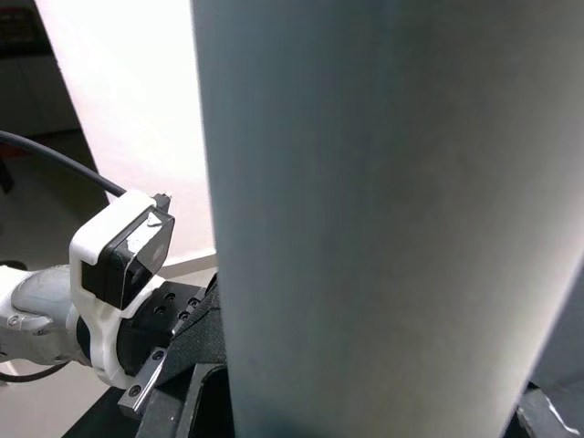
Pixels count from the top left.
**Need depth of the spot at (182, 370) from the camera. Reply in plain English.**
Looking through the camera, the spot at (182, 370) is about 2.7 inches away.

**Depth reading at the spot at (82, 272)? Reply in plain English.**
From the lens, the spot at (82, 272) is about 6.5 inches away.

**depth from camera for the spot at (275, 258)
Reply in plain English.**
Seen from the camera, the spot at (275, 258) lies at a depth of 2.2 inches.

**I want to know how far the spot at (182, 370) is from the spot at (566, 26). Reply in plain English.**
The real-world distance between the spot at (182, 370) and the spot at (566, 26) is approximately 3.0 inches.

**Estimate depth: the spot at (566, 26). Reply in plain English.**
The estimated depth of the spot at (566, 26) from the camera is 1.7 inches.

